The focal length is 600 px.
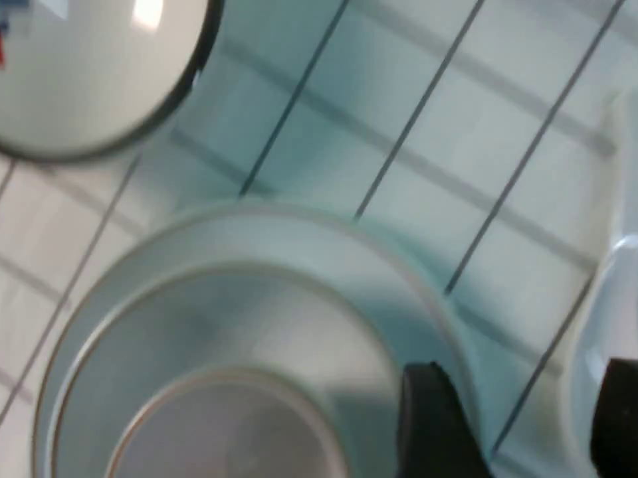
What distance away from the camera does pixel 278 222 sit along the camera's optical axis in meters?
0.24

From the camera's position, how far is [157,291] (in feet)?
0.68

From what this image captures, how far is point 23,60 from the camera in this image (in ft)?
0.79

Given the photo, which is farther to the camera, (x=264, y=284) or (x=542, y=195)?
(x=542, y=195)

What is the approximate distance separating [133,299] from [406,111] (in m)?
0.13

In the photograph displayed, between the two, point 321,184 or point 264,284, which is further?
point 321,184

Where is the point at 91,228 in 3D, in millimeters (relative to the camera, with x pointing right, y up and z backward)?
(-98, 4, -258)

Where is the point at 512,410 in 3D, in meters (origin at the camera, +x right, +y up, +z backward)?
(0.078, -0.070, -0.247)

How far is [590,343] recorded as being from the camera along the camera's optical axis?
0.24 metres

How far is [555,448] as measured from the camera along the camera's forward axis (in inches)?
9.66

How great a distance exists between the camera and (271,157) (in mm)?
252

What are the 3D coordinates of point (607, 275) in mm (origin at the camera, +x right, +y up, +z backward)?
(115, -15, -244)

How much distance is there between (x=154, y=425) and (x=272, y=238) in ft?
0.29

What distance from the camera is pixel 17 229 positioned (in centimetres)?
26.0

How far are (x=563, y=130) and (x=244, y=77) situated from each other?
130 millimetres

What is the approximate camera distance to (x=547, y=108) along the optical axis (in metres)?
0.24

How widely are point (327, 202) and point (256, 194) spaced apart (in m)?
0.03

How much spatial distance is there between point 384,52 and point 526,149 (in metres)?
0.07

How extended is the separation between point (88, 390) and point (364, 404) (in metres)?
0.10

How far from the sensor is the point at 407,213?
24.9 cm
